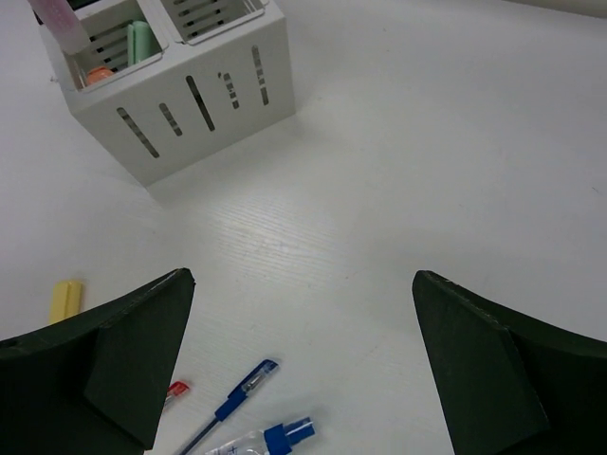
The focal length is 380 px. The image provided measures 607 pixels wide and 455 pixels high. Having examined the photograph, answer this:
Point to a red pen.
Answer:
[176, 391]

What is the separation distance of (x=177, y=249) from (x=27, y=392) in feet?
1.043

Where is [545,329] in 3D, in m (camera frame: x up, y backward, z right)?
(-0.023, -0.084, 0.056)

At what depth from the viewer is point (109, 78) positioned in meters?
0.290

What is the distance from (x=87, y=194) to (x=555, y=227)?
479 millimetres

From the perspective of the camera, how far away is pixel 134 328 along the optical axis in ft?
0.332

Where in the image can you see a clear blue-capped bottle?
(275, 440)

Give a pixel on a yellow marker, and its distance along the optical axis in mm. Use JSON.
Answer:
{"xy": [64, 299], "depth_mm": 345}

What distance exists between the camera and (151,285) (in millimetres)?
123

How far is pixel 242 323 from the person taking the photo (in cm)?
34.1

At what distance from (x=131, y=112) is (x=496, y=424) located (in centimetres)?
32.4

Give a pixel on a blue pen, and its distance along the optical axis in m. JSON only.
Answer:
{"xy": [237, 393], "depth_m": 0.314}

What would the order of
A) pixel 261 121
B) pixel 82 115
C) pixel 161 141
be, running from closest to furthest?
1. pixel 82 115
2. pixel 161 141
3. pixel 261 121

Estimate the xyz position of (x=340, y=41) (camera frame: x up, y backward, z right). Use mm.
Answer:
(227, -457, 50)

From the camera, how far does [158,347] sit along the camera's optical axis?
11.7cm

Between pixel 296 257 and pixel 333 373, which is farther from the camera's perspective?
pixel 296 257

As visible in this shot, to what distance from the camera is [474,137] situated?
396mm

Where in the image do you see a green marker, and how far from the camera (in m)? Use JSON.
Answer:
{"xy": [142, 43], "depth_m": 0.332}

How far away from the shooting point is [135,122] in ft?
1.054

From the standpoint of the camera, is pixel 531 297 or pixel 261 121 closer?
pixel 531 297

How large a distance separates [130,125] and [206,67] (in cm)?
8.3

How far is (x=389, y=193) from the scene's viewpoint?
37.9 centimetres
